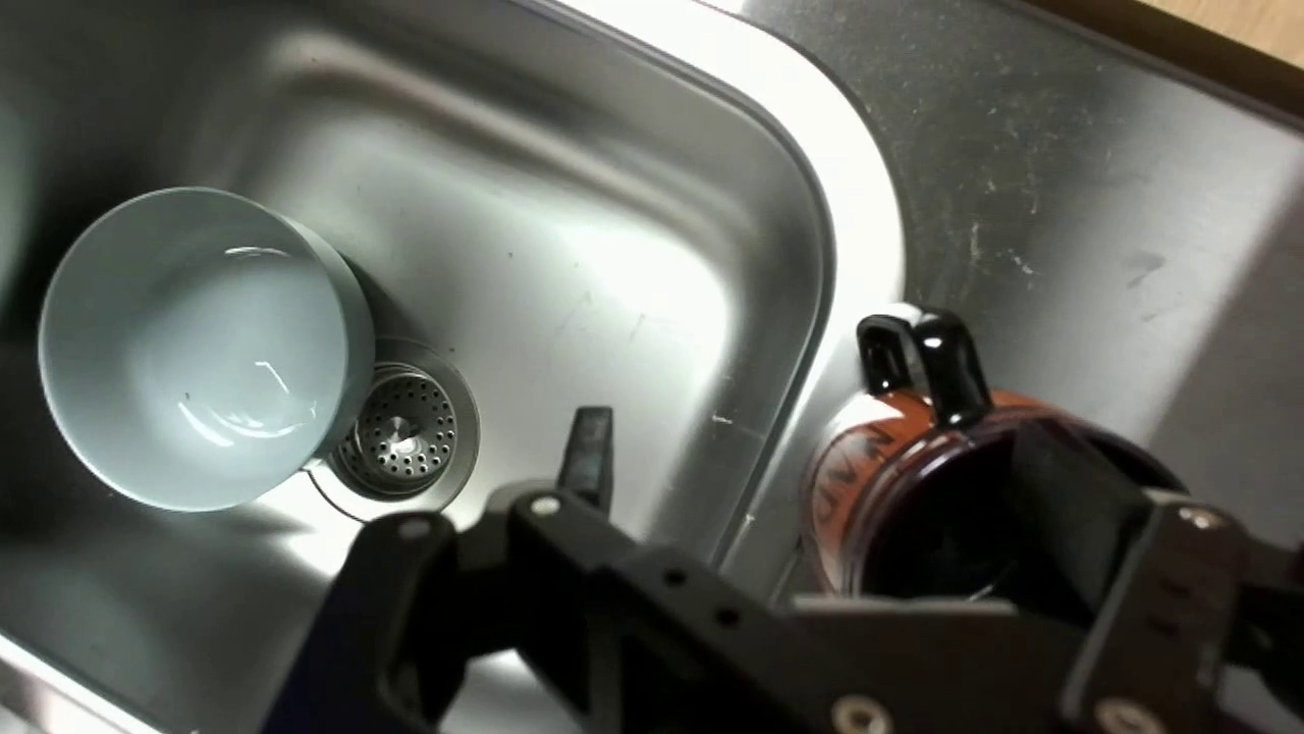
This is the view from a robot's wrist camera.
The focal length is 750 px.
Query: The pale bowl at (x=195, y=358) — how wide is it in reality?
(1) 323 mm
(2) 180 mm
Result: (2)
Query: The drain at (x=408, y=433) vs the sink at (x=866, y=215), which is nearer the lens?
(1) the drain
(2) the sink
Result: (2)
